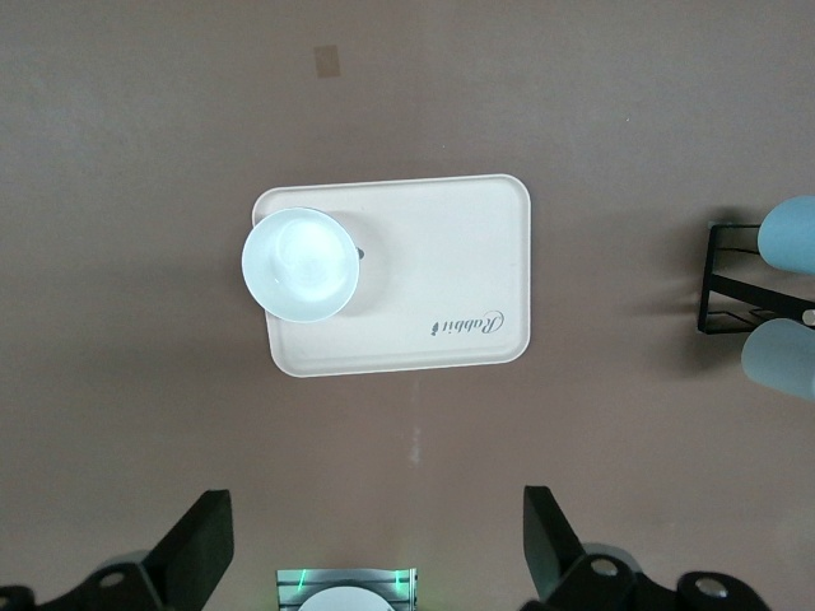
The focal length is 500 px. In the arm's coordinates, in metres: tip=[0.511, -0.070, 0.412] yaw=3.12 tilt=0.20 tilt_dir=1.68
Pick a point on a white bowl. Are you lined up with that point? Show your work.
White bowl: at (301, 257)
Where the gripper would land: (392, 263)
Error right in the image: about -0.100 m
Error up in the image: about 0.011 m
Image right, in the arm's axes = (cos(yaw), sin(yaw)) = (cos(3.12), sin(3.12)) = (-1.000, 0.022)
Image up, in the arm's axes = (-sin(yaw), cos(yaw)) = (-0.022, -1.000)
Move = error right * image right + error up * image up = -0.100 * (-1.000, 0.022) + 0.011 * (-0.022, -1.000) = (0.100, -0.013) m
New position = tip + move = (0.511, -0.070) + (0.100, -0.013) = (0.611, -0.083) m
Distance to move = sqrt(0.100^2 + (-0.013)^2) = 0.101 m
Lined up (within 0.02 m)? 0.101 >= 0.02, so no
